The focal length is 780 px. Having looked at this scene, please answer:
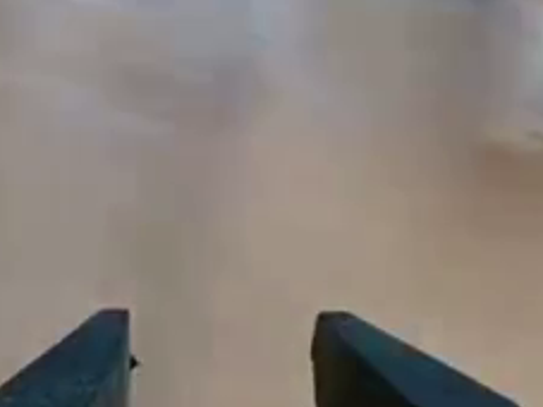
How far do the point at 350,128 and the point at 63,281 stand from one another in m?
0.11

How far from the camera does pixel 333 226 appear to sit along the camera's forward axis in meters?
0.25

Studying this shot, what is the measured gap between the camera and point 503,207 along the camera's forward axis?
0.26 metres

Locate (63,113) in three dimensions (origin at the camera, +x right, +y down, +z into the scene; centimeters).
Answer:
(-7.4, -3.2, 26.7)

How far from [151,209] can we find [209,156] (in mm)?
27

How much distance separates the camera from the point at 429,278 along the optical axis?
24.8cm

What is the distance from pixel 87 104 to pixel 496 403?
0.702 ft

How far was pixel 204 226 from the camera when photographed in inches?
9.94

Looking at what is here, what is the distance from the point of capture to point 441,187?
0.26 m

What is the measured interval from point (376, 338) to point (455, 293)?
152 millimetres

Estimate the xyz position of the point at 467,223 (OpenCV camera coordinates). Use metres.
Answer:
(0.060, 0.007, 0.255)

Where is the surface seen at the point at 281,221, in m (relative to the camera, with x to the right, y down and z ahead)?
(0.002, 0.006, 0.254)

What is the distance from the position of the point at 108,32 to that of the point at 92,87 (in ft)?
0.08

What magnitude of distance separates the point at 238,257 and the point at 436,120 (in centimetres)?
8.1

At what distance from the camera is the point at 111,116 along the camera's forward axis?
0.876 feet

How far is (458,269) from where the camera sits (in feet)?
0.82

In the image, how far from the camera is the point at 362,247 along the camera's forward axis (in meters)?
0.25

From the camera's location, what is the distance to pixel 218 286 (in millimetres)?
245
